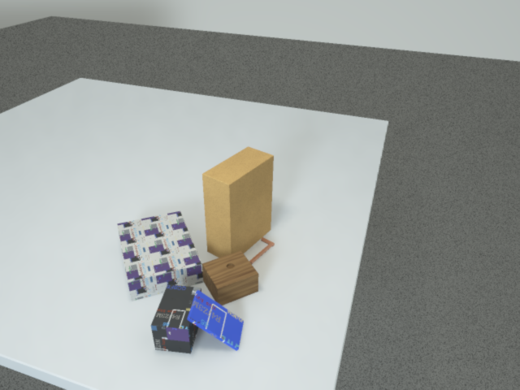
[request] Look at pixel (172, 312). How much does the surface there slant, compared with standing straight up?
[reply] 90°
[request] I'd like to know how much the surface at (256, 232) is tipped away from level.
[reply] 90°
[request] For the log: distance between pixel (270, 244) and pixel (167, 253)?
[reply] 19.8 cm
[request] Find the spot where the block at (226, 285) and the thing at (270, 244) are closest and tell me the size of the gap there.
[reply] 1.8 cm
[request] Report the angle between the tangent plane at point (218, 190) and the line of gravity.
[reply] 0°
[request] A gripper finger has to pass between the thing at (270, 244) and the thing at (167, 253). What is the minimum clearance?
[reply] 9.1 cm
